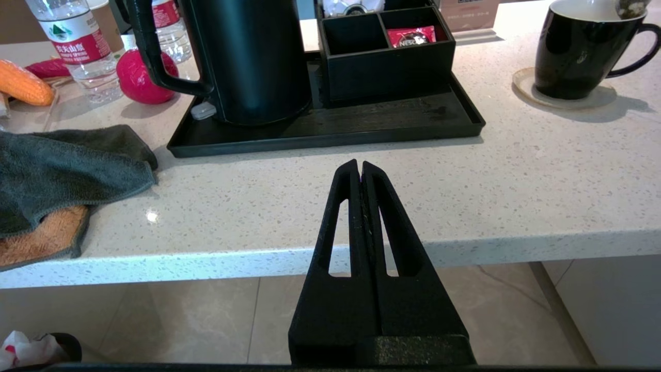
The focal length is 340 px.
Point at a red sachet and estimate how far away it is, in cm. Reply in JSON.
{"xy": [405, 36], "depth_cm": 46.2}
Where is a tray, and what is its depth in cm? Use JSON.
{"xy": [439, 115], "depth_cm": 40.8}
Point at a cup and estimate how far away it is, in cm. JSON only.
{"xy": [586, 36], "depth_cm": 35.6}
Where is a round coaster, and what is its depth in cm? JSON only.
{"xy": [602, 96], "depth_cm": 41.5}
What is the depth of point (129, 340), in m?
1.096
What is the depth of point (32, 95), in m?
0.465
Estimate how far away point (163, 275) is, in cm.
29.7
